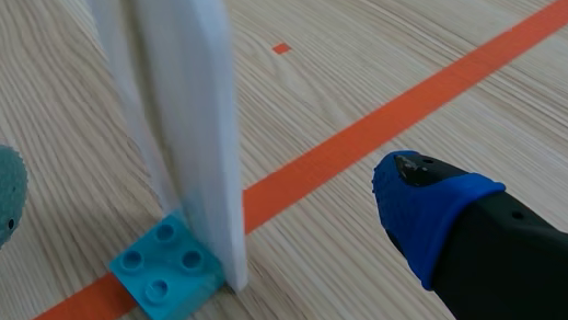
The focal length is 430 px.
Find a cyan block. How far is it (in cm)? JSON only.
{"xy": [167, 270], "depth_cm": 16.5}
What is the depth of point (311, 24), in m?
0.29
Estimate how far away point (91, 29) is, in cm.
29.6
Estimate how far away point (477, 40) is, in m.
0.27
